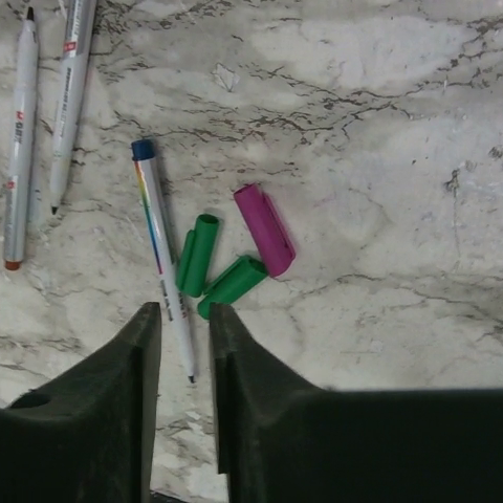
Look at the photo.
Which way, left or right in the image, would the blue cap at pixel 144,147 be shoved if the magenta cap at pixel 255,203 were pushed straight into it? left
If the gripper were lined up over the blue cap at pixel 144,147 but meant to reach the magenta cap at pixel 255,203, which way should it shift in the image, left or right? right
